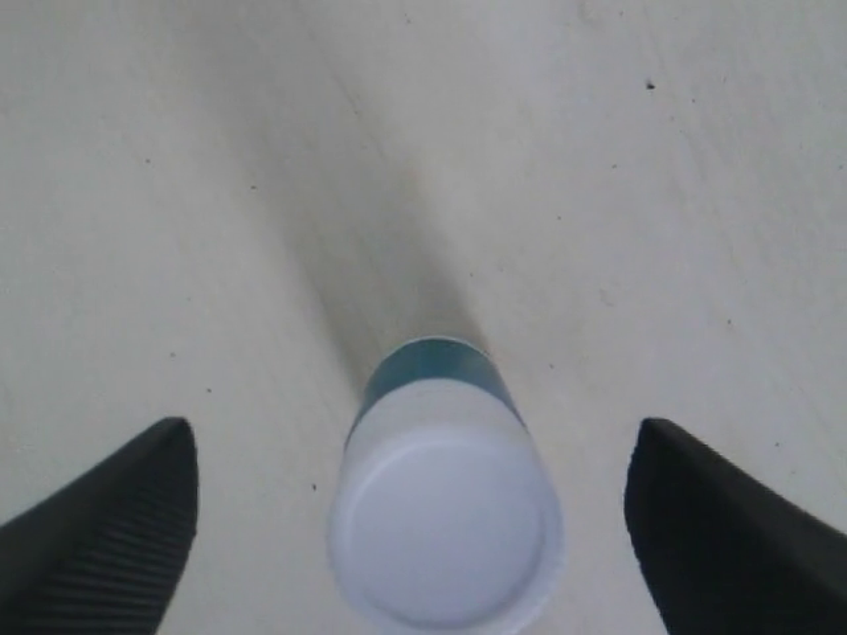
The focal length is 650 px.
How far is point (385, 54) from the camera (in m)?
0.164
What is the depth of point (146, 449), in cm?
10.1
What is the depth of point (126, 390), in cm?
17.3
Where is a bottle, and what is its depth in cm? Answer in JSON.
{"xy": [449, 520], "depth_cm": 9.7}
